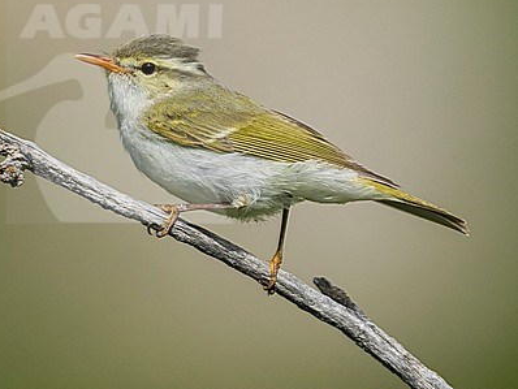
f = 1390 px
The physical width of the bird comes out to 4.3 cm.
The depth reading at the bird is 36.6 cm.
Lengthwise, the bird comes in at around 11.3 cm.
